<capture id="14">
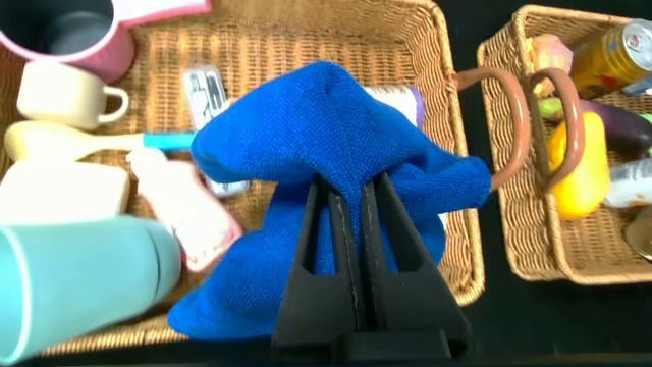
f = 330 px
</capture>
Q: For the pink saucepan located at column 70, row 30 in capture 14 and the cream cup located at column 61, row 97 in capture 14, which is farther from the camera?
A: pink saucepan
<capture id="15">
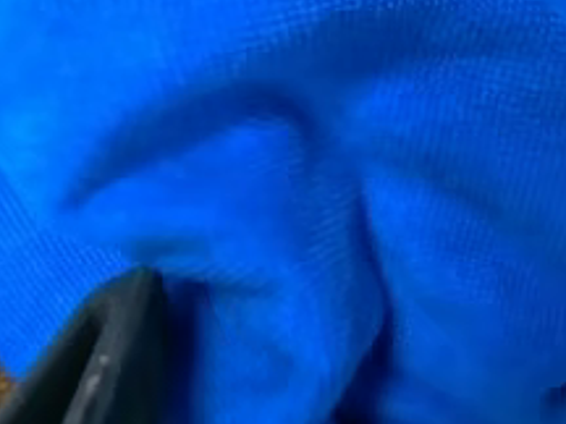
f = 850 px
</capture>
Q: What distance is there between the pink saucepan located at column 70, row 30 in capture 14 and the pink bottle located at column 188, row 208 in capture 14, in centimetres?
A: 19.1
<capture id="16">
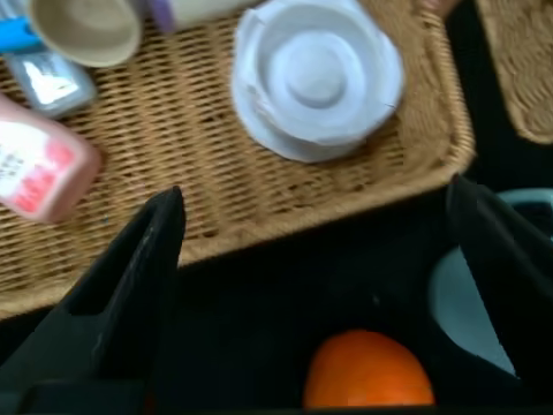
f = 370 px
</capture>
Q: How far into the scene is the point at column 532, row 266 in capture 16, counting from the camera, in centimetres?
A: 8.2
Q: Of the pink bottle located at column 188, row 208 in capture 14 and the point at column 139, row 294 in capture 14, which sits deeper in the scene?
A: pink bottle located at column 188, row 208 in capture 14
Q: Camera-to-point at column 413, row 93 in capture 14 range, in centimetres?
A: 31.9
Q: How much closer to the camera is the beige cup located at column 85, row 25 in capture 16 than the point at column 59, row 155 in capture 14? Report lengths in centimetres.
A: 6.1
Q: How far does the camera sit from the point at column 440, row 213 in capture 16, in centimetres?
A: 26.4
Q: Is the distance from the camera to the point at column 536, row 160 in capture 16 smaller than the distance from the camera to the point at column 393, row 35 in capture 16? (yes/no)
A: No
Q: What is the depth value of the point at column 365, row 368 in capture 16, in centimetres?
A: 20.0
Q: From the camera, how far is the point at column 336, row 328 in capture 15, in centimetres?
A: 10.8
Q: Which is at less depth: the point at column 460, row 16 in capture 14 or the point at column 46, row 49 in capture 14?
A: point at column 46, row 49 in capture 14
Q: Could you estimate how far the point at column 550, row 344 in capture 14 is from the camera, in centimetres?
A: 35.7
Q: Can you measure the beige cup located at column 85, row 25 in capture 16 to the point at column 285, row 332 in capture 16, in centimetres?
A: 21.9
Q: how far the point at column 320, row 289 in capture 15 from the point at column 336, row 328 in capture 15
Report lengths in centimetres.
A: 0.6
